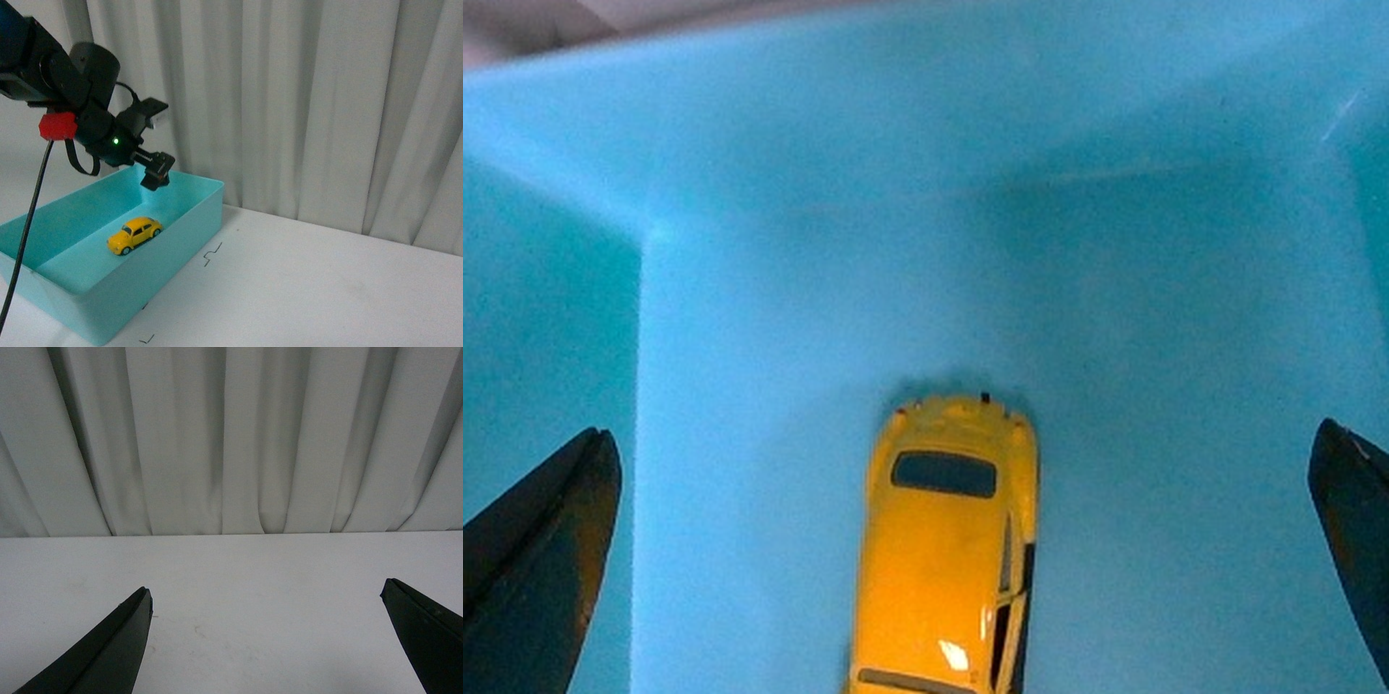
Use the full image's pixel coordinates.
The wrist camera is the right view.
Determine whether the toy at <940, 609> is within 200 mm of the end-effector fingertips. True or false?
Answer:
true
